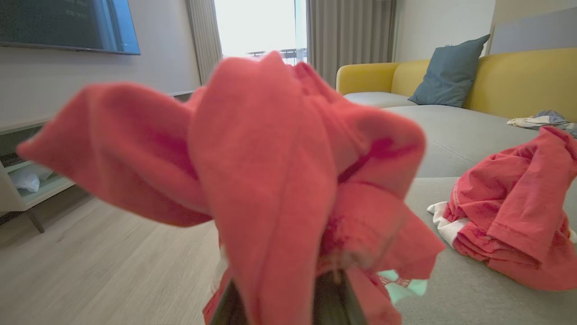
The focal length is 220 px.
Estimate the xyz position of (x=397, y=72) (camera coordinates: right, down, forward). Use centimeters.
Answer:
(124.3, -101.1, 250.2)

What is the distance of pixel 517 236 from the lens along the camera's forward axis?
214 millimetres

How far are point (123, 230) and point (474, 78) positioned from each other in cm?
209.7

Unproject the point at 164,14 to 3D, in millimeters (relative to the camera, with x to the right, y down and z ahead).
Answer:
(-1456, -1760, 2596)

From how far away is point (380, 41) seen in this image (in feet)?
11.113

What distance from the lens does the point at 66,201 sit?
1.313 meters

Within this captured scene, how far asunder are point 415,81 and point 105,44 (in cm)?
264.0

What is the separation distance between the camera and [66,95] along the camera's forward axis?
145.0 cm

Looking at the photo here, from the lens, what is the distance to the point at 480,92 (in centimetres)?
128.3

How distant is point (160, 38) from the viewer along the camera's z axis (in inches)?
98.68

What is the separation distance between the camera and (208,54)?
3.401 metres

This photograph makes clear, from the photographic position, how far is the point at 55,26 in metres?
1.308

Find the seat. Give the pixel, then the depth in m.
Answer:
(451, 144), 0.783 m

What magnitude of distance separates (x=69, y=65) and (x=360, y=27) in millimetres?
3463

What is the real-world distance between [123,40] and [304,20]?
2.514m

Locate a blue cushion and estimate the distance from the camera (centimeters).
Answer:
[449, 72], 142.5 centimeters

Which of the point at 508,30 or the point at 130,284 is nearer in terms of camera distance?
the point at 130,284

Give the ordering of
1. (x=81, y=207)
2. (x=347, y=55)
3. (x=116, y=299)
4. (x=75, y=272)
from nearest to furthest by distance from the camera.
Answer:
(x=116, y=299)
(x=75, y=272)
(x=81, y=207)
(x=347, y=55)

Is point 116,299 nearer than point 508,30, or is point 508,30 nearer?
point 116,299

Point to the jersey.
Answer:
(270, 171)
